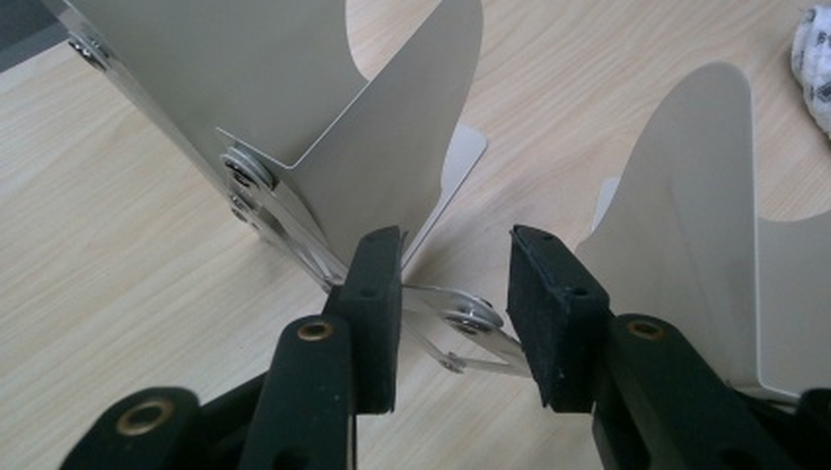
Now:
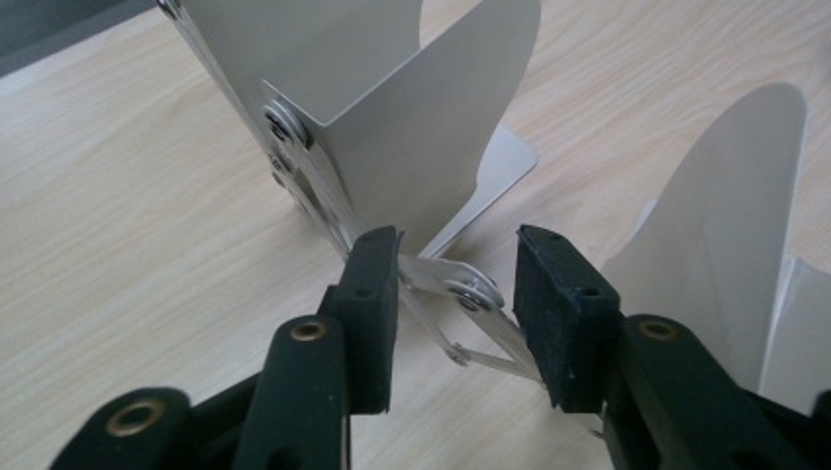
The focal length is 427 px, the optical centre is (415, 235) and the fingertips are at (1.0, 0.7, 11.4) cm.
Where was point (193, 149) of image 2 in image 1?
[135, 178]
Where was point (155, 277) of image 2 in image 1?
[104, 313]
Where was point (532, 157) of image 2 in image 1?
[482, 142]
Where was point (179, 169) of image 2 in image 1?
[122, 199]
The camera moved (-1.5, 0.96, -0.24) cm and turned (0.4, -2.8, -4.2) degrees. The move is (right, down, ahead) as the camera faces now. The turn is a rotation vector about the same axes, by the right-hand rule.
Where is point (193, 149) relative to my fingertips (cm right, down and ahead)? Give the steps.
In image 1: (135, 178)
Lens distortion: small
Corrected for the turn = (135, 178) rotated by (-0.4, 2.8, 4.2) degrees = (169, 164)
Shift in x = 169 − 193 = -24 px
Pixels from centre = 169 − 415 = -246 px
Depth = (focal length × move right − pixels from centre × move ahead) ÷ shift = (427 × (-1.5) − (-246) × (-0.24)) ÷ (-24) = (-640.5 − 59.04) ÷ (-24) = -699.54 ÷ (-24) = 29.1 cm
Right of the camera ≈ -15.3 cm
Down from the camera ≈ -5.9 cm
From the fingertips = (right, down, depth) − fingertips = (-15.3, -5.9, 29.1) − (1.0, 0.7, 11.4) = (-16.3, -6.6, 17.7) cm
Would closing now pinch that exact spot? no
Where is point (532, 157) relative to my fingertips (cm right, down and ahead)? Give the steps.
In image 1: (482, 142)
Lens distortion: small
Corrected for the turn = (482, 142) rotated by (-0.4, 2.8, 4.2) degrees = (510, 150)
Shift in x = 510 − 532 = -22 px
Pixels from centre = 510 − 415 = 95 px
Depth = (focal length × move right − pixels from centre × move ahead) ÷ shift = (427 × (-1.5) − 95 × (-0.24)) ÷ (-22) = (-640.5 − (-22.8)) ÷ (-22) = -617.7 ÷ (-22) = 28.1 cm
Right of the camera = (x − centre x) × depth ÷ focal length = (532 − 415) × 28.1 ÷ 427 = 7.7 cm
Down from the camera = (y − centre y) × depth ÷ focal length = (157 − 235) × 28.1 ÷ 427 = -5.1 cm
From the fingertips = (right, down, depth) − fingertips = (7.7, -5.1, 28.1) − (1.0, 0.7, 11.4) = (6.7, -5.8, 16.7) cm
Would closing now pinch that exact spot? no
